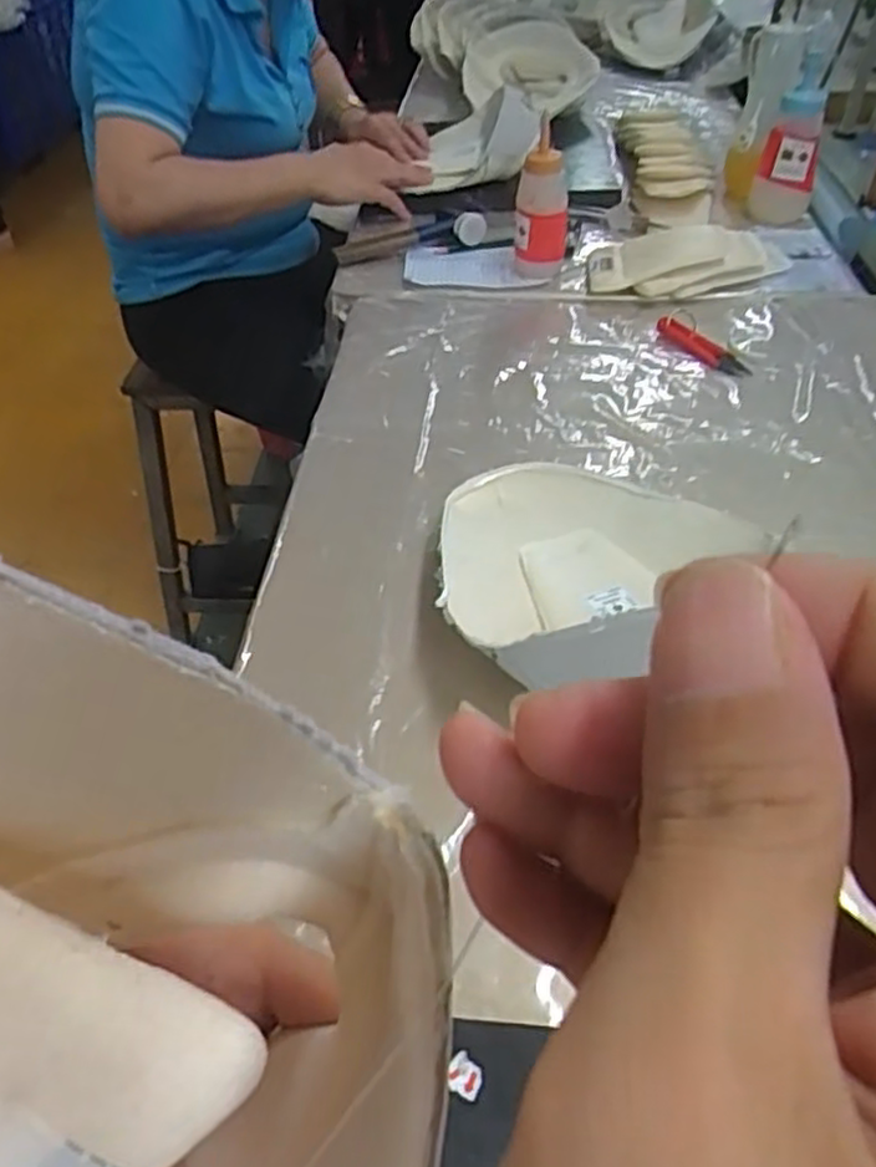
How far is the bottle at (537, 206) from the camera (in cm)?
81.4
